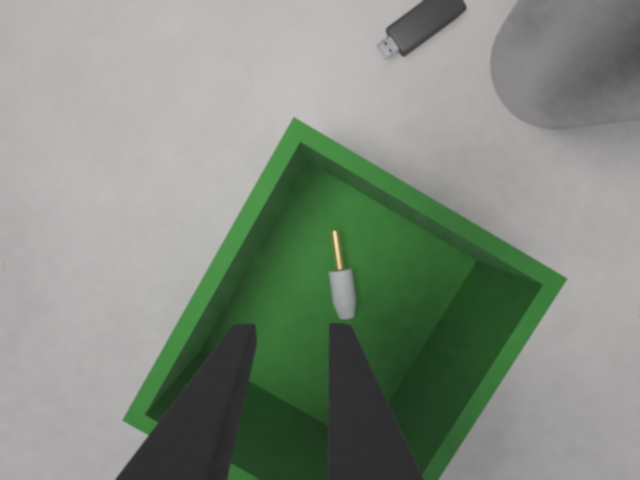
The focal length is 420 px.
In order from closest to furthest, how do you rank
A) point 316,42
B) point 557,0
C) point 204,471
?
point 204,471
point 557,0
point 316,42

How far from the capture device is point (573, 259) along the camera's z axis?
19.4 centimetres

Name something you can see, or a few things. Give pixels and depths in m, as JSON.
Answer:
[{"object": "bin", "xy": [402, 319], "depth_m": 0.194}, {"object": "plug", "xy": [341, 281], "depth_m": 0.183}]

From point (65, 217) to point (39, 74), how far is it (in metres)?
0.07

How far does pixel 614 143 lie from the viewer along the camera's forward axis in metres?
0.19

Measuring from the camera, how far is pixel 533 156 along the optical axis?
0.19 m

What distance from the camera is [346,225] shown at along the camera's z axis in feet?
0.63

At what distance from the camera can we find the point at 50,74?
191mm

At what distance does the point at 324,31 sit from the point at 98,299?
0.531 feet

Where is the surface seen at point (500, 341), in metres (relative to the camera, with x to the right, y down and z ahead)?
(0.059, 0.033, 0.138)

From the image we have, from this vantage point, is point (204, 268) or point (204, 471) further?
point (204, 268)

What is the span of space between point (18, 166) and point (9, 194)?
0.01 m

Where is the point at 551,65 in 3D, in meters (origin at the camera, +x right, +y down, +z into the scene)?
(0.074, -0.056, 0.135)

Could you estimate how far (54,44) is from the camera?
190mm

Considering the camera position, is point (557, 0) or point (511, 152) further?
point (511, 152)

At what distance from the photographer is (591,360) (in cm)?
19.8

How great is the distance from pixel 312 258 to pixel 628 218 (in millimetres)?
146

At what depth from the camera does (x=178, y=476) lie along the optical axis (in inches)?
2.50
